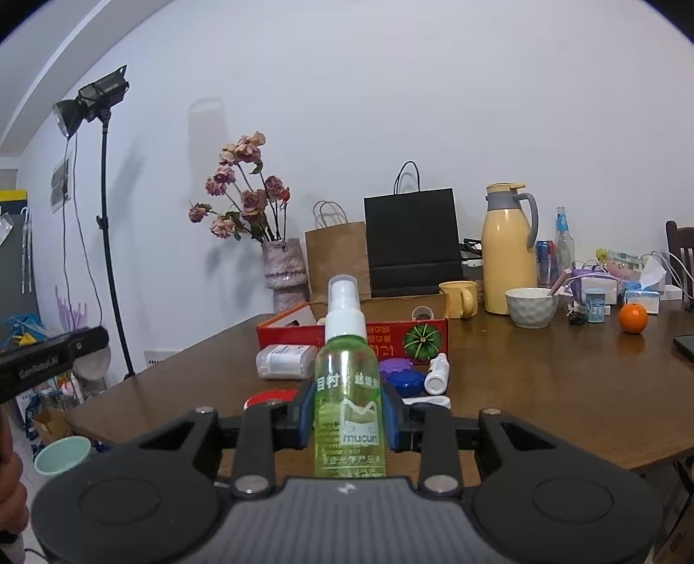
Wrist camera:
From this vantage point, how far off is pixel (x=187, y=154)?
1.093 m

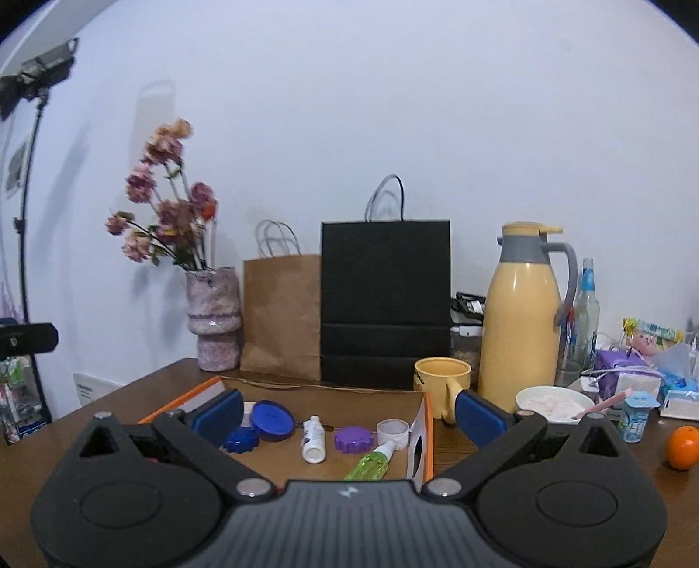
From this vantage point, how far off is pixel (x=124, y=389)?
0.572 m

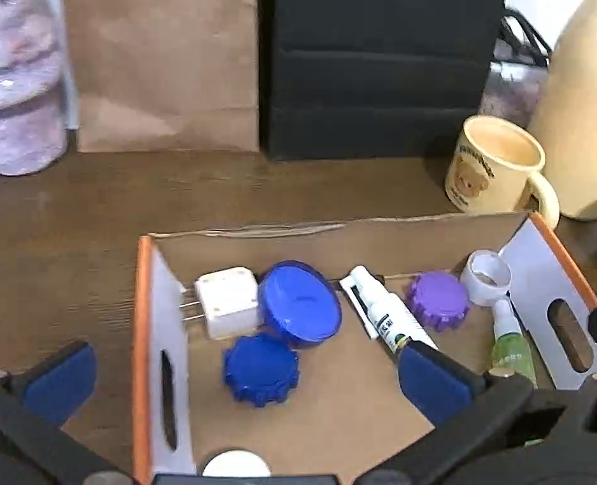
From this vantage point, how far off is pixel (x=223, y=112)?
0.493 m

